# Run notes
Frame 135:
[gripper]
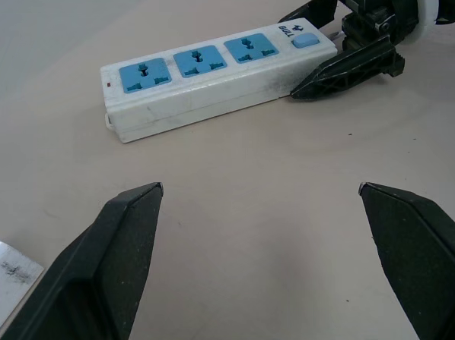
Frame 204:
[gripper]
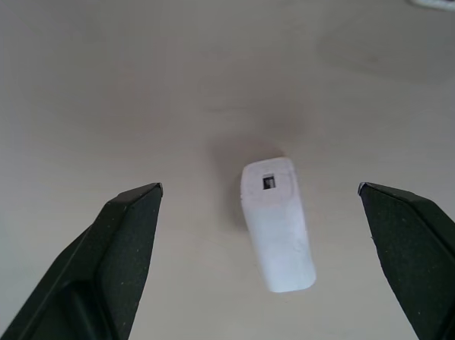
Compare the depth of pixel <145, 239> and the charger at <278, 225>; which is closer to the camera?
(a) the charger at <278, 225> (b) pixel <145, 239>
(b)

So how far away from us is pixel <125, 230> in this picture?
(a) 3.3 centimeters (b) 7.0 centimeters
(b)

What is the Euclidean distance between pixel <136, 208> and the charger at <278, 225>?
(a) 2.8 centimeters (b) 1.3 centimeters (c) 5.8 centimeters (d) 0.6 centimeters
(c)

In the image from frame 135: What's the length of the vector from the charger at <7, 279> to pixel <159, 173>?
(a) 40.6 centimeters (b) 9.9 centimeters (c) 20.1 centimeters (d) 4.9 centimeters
(b)

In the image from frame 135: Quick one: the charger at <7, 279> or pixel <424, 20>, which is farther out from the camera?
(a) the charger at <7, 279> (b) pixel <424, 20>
(b)

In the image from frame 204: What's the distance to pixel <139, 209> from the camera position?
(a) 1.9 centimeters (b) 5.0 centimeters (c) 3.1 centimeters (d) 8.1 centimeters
(d)

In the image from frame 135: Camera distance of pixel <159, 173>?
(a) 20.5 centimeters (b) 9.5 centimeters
(a)

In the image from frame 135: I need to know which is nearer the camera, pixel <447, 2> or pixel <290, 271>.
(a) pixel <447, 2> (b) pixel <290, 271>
(b)

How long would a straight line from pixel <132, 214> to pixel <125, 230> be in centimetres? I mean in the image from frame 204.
0.6 centimeters

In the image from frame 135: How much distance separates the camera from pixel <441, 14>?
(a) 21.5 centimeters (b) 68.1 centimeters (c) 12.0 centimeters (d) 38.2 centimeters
(a)

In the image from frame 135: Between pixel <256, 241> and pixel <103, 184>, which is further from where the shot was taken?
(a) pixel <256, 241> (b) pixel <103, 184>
(b)

